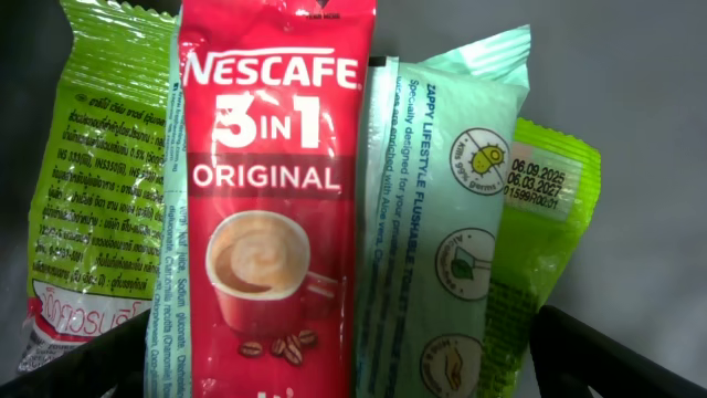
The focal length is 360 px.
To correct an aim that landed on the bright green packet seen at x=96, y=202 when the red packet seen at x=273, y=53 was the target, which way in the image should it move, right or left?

right

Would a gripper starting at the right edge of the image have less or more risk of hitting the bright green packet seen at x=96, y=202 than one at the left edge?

less

